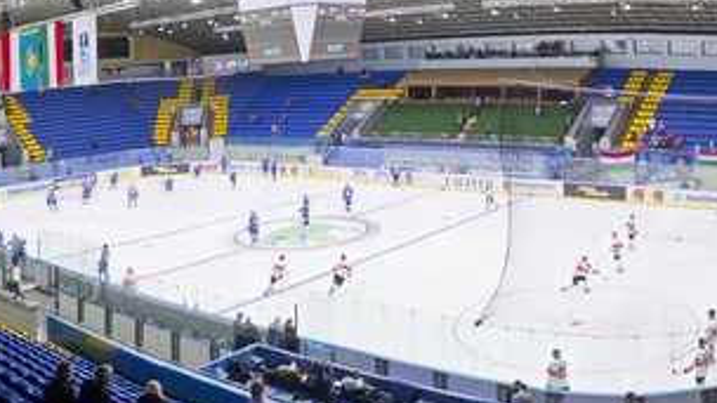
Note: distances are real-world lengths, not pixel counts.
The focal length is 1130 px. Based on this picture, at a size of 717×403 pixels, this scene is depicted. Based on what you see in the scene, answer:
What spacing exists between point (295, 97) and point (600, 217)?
1080 inches

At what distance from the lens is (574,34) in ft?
165

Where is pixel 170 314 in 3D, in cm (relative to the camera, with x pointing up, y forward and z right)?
(-202, 1993, -334)

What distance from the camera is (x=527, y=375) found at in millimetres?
17097

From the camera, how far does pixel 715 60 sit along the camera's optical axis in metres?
46.9

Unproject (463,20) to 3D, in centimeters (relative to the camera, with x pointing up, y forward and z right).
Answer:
(791, 4990, 457)

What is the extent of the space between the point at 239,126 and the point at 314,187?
15524 millimetres

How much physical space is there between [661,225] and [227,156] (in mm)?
23031

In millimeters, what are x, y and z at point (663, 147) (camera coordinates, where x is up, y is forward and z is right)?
(2043, 43297, 11608)

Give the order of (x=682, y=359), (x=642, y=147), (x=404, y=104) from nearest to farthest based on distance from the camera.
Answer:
(x=682, y=359) → (x=642, y=147) → (x=404, y=104)

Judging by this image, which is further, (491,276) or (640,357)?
(491,276)

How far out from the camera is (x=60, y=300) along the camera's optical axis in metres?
23.1

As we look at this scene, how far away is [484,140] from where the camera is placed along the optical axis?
47.5m

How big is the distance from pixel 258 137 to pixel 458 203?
19.0m

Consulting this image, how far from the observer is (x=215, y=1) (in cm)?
4753

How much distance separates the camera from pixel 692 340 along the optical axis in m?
18.7

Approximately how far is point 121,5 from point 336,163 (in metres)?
12.1

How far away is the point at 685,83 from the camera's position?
46.9 meters

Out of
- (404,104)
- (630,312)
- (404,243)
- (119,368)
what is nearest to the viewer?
(119,368)

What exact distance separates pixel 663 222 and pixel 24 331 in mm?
18725

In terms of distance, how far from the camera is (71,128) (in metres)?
53.6

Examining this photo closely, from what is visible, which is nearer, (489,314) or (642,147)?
(489,314)

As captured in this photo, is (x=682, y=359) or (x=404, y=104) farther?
(x=404, y=104)
